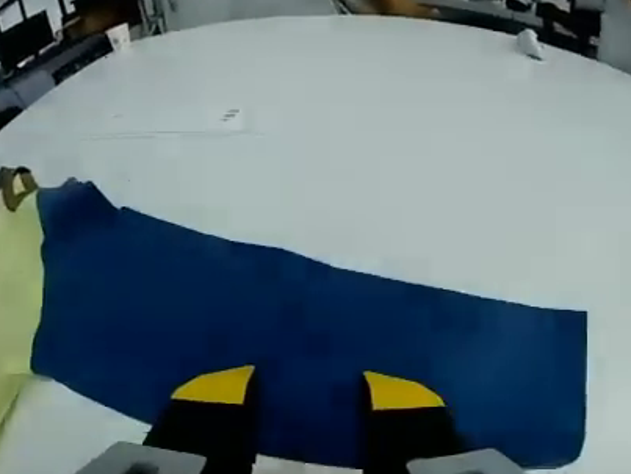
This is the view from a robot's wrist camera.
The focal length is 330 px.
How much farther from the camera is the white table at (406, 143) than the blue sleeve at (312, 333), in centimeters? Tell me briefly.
Looks like 10.4 cm.

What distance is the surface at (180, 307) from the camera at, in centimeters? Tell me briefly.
The depth is 15.5 cm.

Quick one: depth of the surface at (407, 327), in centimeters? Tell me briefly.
It's roughly 15.0 cm from the lens.

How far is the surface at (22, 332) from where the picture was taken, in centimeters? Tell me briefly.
13.6 cm or so.

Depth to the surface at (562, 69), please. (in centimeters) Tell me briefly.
The depth is 46.5 cm.

